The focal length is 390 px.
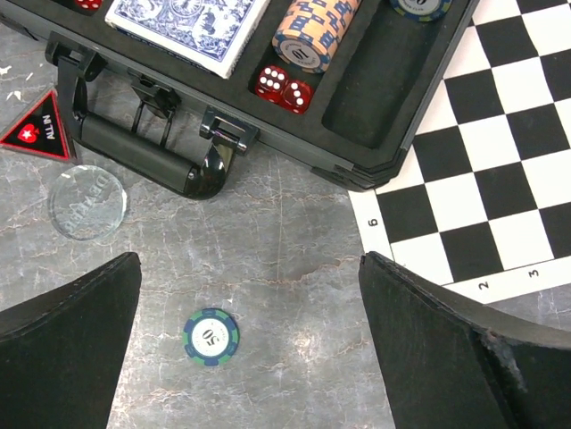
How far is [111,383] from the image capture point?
0.374 ft

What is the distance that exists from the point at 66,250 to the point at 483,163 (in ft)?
1.043

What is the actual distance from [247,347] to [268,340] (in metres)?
0.016

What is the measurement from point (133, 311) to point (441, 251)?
22.6cm

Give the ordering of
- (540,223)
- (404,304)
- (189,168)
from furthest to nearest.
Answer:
(540,223) > (189,168) > (404,304)

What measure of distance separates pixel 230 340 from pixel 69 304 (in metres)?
0.196

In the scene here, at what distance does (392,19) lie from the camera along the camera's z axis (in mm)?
277

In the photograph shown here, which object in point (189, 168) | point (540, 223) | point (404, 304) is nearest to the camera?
point (404, 304)

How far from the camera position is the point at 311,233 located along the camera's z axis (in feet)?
0.938

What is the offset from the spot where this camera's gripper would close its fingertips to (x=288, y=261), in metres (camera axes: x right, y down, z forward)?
(0.016, 0.017, 0.134)

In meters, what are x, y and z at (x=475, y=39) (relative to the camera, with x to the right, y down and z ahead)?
(0.146, -0.135, 0.309)

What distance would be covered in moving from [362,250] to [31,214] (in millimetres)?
252

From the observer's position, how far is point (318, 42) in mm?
231

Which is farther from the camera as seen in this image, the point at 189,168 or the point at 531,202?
the point at 531,202

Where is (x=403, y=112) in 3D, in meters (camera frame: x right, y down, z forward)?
(0.073, -0.064, 0.247)

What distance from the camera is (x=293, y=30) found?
230 mm

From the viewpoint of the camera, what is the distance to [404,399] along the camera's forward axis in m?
0.109

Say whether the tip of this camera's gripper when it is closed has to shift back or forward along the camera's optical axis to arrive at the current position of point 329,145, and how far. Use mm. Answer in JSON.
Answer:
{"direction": "forward", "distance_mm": 91}

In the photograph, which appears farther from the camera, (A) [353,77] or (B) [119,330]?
(A) [353,77]

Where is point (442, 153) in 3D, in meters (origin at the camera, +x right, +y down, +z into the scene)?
(0.116, -0.045, 0.297)

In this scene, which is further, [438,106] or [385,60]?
[438,106]

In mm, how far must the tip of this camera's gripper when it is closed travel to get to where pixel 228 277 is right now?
136

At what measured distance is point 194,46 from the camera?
0.237 m

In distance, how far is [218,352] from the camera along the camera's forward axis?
0.270m

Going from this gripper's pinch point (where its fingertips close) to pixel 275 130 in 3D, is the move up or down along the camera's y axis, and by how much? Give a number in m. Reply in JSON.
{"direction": "up", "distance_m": 0.069}

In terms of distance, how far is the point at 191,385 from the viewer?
269 millimetres

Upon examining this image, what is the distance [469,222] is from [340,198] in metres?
0.095
